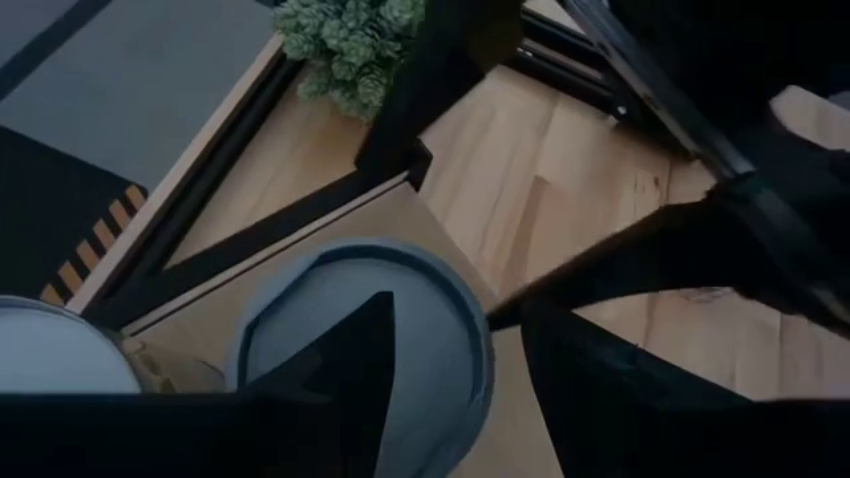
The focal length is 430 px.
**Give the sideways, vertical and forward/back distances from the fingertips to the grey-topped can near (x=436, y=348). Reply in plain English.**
About 0.008 meters to the left, 0.009 meters down and 0.001 meters forward.

